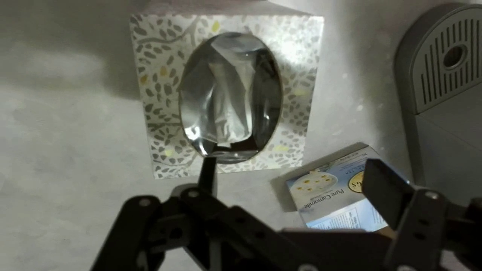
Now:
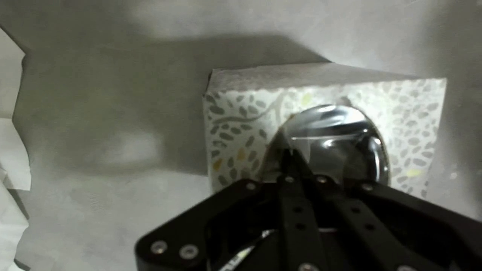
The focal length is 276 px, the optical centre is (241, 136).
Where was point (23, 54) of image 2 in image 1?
out of view
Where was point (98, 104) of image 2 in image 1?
[32, 25]
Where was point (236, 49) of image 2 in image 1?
out of view
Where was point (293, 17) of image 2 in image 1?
out of view
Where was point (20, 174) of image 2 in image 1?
out of view
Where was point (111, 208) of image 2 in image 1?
[57, 129]
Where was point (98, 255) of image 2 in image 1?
[49, 172]
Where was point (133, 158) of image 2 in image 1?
[75, 82]
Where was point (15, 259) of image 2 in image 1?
out of view
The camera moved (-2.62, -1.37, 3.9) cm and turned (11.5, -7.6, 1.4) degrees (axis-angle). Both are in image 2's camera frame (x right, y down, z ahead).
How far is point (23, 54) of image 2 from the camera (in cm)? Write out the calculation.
Same point in image 1: out of view, so can't triangulate
Depth: about 22.6 cm
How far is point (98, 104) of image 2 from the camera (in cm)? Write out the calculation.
Same point in image 1: (32, 25)
Lens distortion: small
With the camera's turn undone = (32, 25) rotated by (-11.5, 7.6, -1.4) degrees = (92, 96)
Disparity in y = 96 - 104 = -8 px, too small to triangulate
Depth: about 24.5 cm
